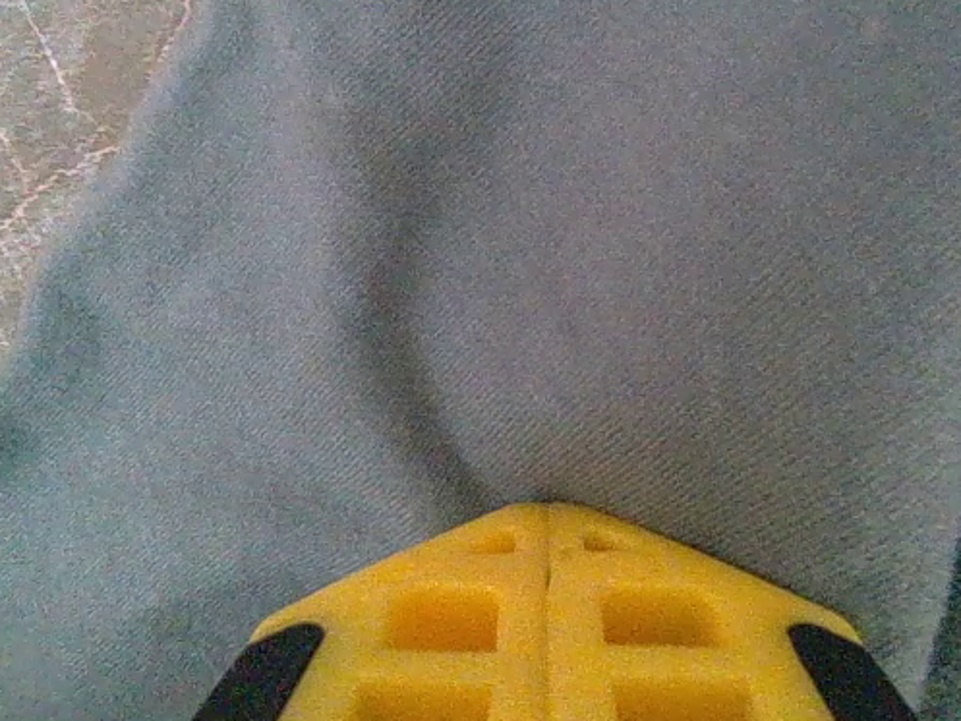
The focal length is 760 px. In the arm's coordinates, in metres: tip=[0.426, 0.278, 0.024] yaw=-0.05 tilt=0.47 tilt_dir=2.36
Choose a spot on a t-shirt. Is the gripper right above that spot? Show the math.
T-shirt: at (700, 147)
Where the gripper would land: (561, 533)
Gap right in the image ≈ 0.016 m
Gap up in the image ≈ 0.048 m
Image right, in the arm's axes = (cos(yaw), sin(yaw)) = (cos(-0.05), sin(-0.05)) = (0.999, -0.050)
Image up, in the arm's axes = (-sin(yaw), cos(yaw)) = (0.050, 0.999)
Move = gap right × image right + gap up × image up = 0.016 × (0.999, -0.050) + 0.048 × (0.050, 0.999) = (0.018, 0.047) m
Target = tip + move = (0.426, 0.278) + (0.018, 0.047) = (0.444, 0.325) m
Length of the move = √(0.018² + 0.047²) = 0.050 m
Lined up (within 0.02 m)? 0.050 ≥ 0.02, so no
